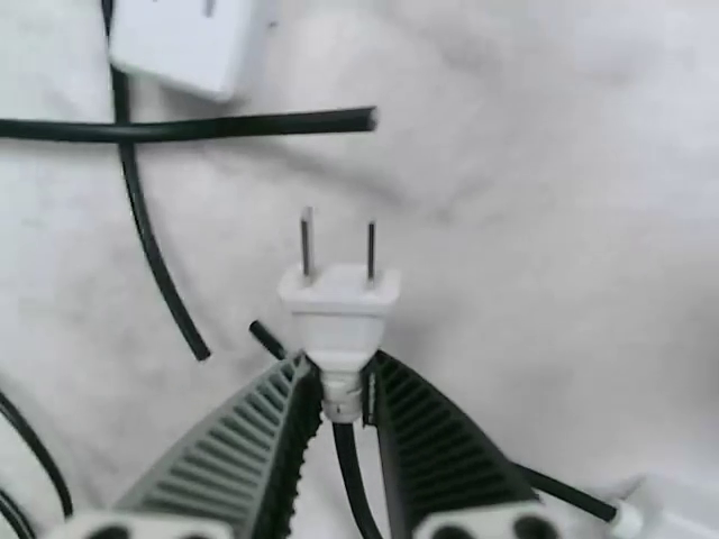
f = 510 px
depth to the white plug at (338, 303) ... 108 millimeters
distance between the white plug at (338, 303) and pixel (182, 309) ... 69 millimeters
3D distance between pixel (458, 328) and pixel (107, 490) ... 142 millimeters
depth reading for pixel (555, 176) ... 137 millimeters
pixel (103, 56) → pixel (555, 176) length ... 125 millimeters
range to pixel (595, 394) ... 159 millimeters
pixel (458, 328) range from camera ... 155 millimeters
